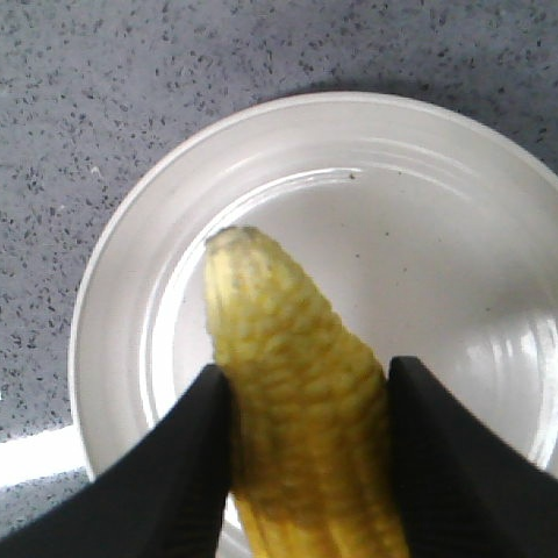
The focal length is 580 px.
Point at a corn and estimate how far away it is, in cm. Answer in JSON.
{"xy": [312, 483], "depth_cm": 10.2}
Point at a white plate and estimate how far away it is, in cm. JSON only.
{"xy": [451, 249], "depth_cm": 20.1}
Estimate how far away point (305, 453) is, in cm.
10.1
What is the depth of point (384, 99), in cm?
18.3
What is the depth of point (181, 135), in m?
0.226
